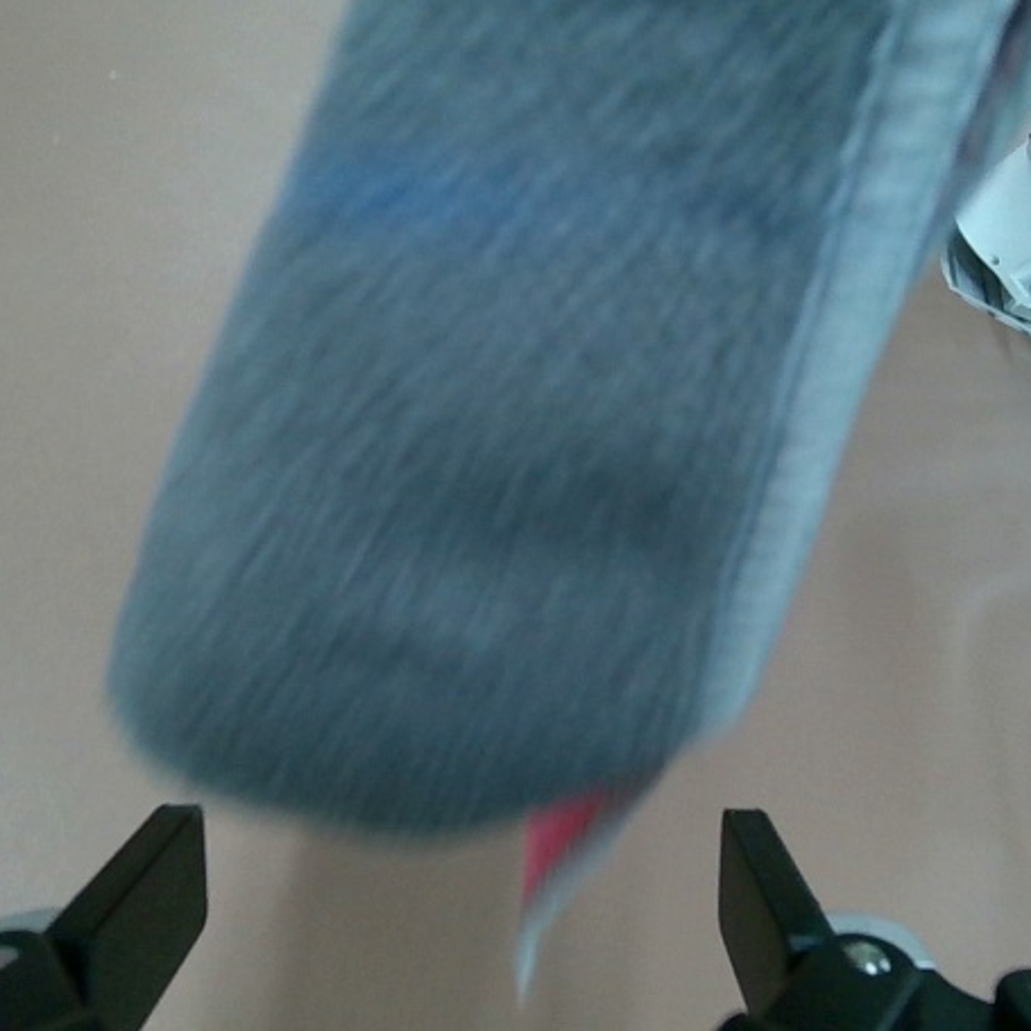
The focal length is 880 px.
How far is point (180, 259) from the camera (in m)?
0.47
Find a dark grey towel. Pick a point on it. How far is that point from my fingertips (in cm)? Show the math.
Where the fingertips would meet: pixel (466, 829), depth ≈ 16.4 cm
Dark grey towel: pixel (612, 214), depth ≈ 13.7 cm
Forward = object depth − fingertip depth = 13.7 − 16.4 = -2.7 cm
Right of the fingertips ≈ 2.5 cm
Down from the fingertips ≈ -10.6 cm
Distance = √(forward² + right² + down²) = √((-2.7)² + 2.5² + (-10.6)²) = 11.2 cm
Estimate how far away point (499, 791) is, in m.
0.14
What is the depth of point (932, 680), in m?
0.54
